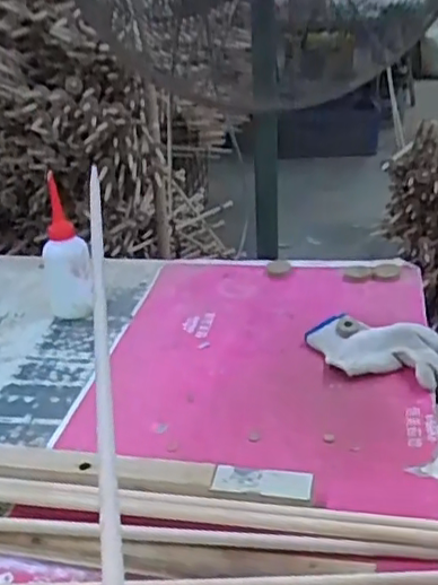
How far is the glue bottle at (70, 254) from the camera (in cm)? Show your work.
Edges: (51, 169), (72, 320)
Real size ~ 18.6 cm
Size in the image = sqrt((72 - 51)**2 + (320 - 169)**2) = 152 px
Focal length ~ 700 px
Depth = focal length * real size / size in the image = 700 * 18.6 / 152 = 85.7 cm
